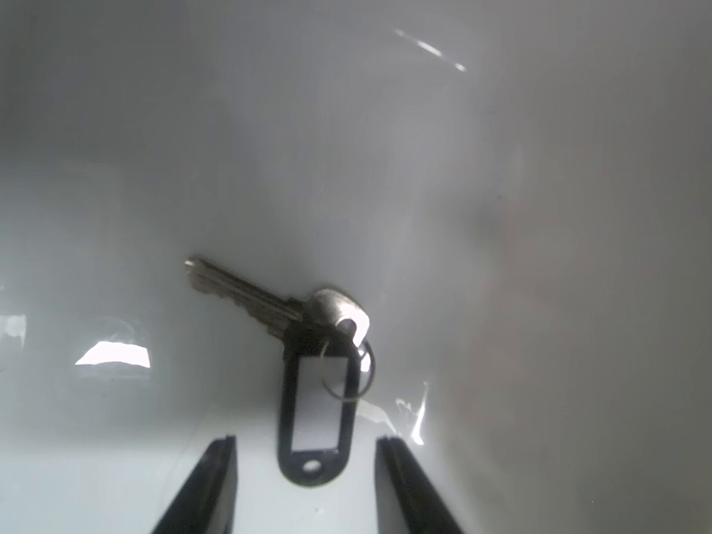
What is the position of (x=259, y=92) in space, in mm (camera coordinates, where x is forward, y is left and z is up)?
(93, 24, 41)

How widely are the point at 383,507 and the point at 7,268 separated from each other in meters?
0.10

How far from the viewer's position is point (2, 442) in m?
0.10

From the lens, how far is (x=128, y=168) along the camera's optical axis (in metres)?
0.09

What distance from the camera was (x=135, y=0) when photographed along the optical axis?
0.263ft

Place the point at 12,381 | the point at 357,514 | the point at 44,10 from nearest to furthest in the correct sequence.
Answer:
the point at 44,10, the point at 12,381, the point at 357,514

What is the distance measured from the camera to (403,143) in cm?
10.6

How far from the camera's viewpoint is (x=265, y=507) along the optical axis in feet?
0.41

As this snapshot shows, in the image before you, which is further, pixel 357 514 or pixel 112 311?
pixel 357 514

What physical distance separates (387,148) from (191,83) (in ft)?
0.17

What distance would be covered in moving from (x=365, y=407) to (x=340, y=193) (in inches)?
2.45

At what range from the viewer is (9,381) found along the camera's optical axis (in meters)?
0.10

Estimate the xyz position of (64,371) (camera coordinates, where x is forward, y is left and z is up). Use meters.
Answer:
(0.100, 0.077, -0.026)

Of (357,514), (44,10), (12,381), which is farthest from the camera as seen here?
(357,514)

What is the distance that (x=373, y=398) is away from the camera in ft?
0.41

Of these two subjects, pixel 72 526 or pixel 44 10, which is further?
pixel 72 526

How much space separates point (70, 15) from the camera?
0.08 m

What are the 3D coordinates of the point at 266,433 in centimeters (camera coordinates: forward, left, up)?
(12.0, 2.7, -4.6)

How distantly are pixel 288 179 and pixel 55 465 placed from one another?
0.322 ft

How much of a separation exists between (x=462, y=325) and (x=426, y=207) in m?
0.04

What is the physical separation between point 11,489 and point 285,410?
0.08 metres

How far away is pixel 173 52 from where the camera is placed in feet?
0.28
